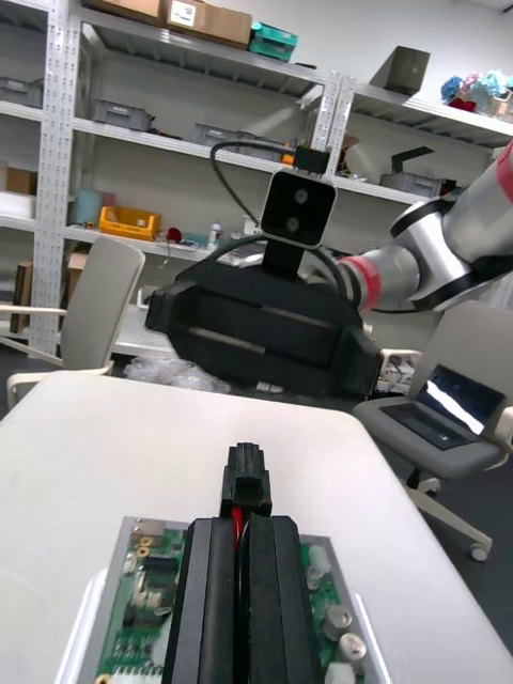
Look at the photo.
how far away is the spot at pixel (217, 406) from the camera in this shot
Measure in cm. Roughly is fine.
96 centimeters

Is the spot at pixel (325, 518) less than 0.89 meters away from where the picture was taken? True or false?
True

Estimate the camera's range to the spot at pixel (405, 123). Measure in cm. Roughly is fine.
278 centimeters

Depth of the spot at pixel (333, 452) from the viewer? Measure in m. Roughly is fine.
0.87 meters

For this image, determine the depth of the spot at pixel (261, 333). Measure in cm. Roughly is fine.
26 centimeters

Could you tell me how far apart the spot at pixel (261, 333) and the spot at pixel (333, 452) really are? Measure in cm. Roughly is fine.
67 centimeters

